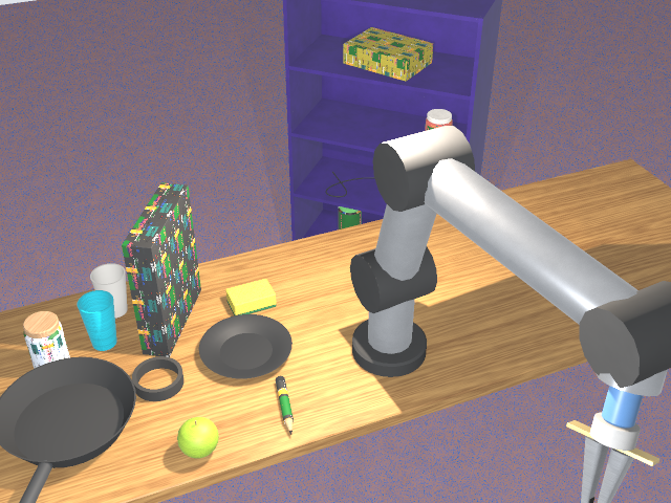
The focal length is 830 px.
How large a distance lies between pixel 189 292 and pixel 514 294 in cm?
66.9

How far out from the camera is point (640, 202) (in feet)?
6.587

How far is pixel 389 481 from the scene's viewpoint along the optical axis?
2.380 meters

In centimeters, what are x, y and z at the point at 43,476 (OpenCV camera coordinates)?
(-46.0, 35.4, 130.9)

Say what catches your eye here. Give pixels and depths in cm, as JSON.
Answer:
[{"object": "cup", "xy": [99, 319], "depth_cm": 154.1}, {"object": "pan", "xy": [64, 415], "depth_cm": 146.4}]

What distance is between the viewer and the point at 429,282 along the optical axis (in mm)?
1457

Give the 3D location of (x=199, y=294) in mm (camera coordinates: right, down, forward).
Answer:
(-283, 91, 1732)

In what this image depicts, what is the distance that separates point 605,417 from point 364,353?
0.538 m

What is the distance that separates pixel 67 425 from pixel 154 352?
21.4cm

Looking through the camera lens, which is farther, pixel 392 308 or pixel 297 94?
pixel 297 94

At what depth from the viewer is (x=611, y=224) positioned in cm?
193.4

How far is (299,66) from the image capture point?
8.075 feet

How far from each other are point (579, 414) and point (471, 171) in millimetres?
1594

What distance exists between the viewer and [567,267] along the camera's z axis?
43.49 inches

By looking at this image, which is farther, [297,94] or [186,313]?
[297,94]

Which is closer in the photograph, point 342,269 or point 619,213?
point 342,269

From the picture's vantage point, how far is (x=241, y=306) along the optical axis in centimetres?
166.3

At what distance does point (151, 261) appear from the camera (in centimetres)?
144.3
